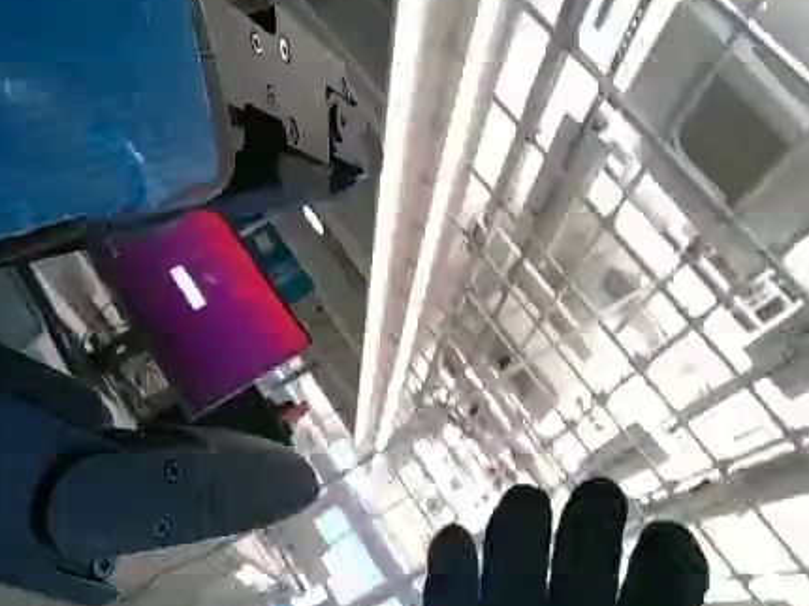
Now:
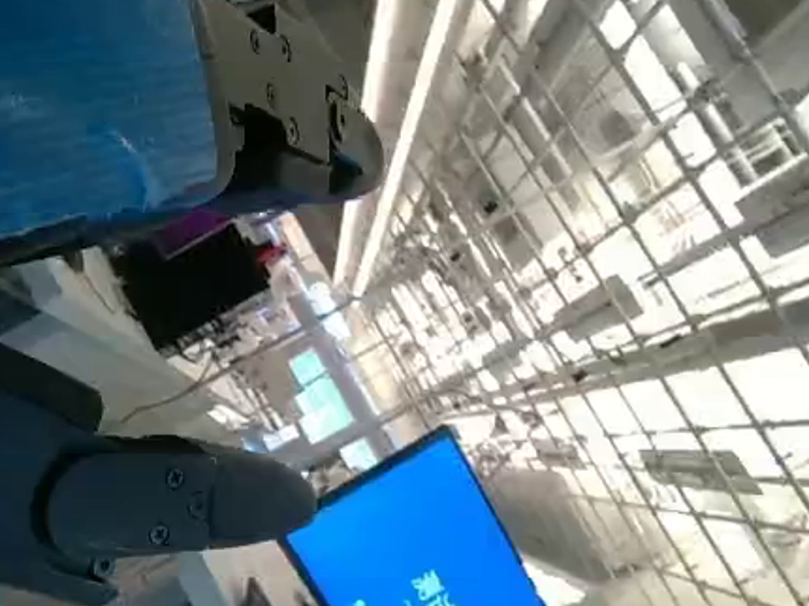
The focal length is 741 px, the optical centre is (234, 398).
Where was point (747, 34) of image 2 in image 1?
[727, 198]
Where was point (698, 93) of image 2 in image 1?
[690, 249]
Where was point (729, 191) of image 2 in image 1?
[735, 337]
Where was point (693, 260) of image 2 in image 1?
[711, 405]
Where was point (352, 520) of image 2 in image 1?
out of view
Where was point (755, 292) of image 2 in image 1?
[778, 434]
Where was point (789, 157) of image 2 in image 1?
[788, 304]
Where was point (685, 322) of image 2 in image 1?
[713, 467]
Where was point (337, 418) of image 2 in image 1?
[366, 577]
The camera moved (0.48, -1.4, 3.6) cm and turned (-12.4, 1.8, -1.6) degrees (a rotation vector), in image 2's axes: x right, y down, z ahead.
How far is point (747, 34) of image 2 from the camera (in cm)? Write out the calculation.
In image 1: (727, 198)
Lens distortion: small
Corrected for the turn = (727, 198) rotated by (12.4, -1.8, 1.6) degrees = (742, 34)
Disparity in x = 742 - 747 = -5 px, too small to triangulate
Depth ≈ 265.5 cm
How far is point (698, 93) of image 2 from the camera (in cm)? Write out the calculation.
In image 1: (690, 249)
Lens distortion: small
Corrected for the turn = (690, 249) rotated by (12.4, -1.8, 1.6) degrees = (694, 90)
Disparity in x = 694 - 698 = -4 px, too small to triangulate
Depth ≈ 301.4 cm
